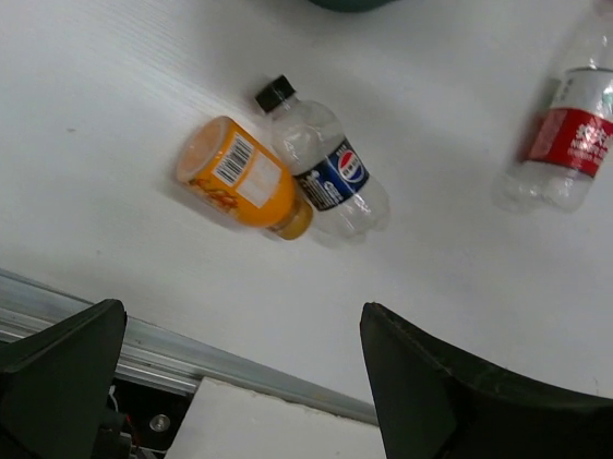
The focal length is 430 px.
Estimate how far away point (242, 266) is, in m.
0.414
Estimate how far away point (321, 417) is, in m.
0.482
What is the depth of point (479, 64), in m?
0.408
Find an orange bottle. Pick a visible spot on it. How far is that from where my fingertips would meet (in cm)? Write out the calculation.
Where the fingertips would meet: at (240, 310), depth ~ 14.9 cm
Orange bottle: at (224, 166), depth ~ 31.1 cm
Ahead = object depth - fingertip depth = 31.1 - 14.9 = 16.2 cm
Right of the fingertips ~ -1.8 cm
Down from the fingertips ~ -8.7 cm
Straight-line distance = sqrt(ahead**2 + right**2 + down**2) = sqrt(16.2**2 + (-1.8)**2 + (-8.7)**2) = 18.5 cm
